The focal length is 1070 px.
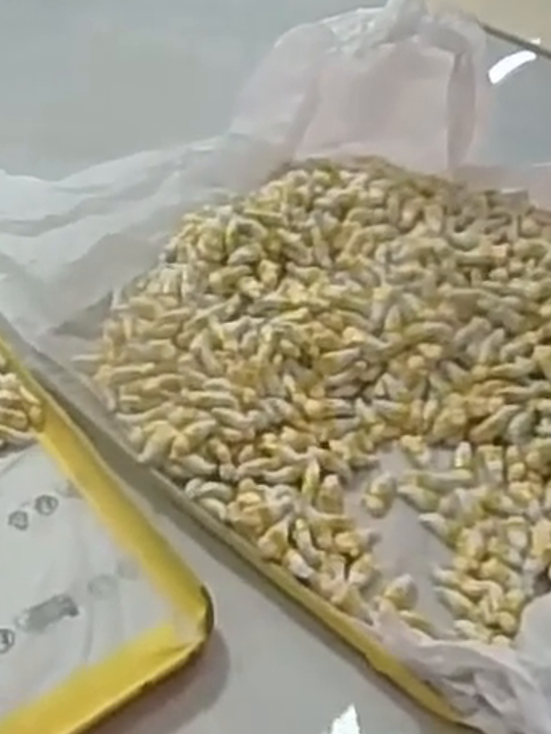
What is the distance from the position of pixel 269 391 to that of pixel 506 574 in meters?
0.114

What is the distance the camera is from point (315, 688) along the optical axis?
14.94 inches

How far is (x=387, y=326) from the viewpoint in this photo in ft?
1.561

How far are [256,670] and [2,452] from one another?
136 millimetres

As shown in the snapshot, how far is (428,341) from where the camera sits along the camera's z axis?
475mm

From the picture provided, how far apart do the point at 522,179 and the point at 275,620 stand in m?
0.285

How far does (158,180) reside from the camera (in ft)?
1.756

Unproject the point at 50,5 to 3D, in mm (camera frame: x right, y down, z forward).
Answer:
(-160, -258, 731)

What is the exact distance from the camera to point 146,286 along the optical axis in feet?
1.582

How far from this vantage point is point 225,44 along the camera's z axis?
0.736m

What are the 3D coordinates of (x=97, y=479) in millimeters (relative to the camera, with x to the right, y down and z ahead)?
(-72, 45, 424)

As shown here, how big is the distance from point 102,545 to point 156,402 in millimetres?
65

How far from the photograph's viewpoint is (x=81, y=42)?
719 millimetres

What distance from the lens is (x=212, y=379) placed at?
17.21 inches

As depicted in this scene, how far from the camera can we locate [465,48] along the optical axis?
49.9cm

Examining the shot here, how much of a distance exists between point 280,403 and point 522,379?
10.7 cm

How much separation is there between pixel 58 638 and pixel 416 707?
0.409 feet

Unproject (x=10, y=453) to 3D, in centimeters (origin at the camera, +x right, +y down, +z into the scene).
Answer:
(-10.9, 3.6, 43.3)
